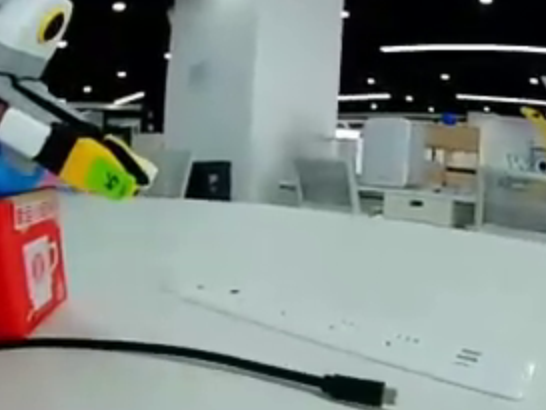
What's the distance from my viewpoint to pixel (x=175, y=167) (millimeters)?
1597
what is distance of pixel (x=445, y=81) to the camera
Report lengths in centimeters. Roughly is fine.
508
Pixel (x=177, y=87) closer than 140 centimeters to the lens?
no
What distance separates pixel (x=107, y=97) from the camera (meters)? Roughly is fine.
5.60
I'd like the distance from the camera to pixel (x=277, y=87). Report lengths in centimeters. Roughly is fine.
282
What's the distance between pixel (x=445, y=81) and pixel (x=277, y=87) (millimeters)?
3256
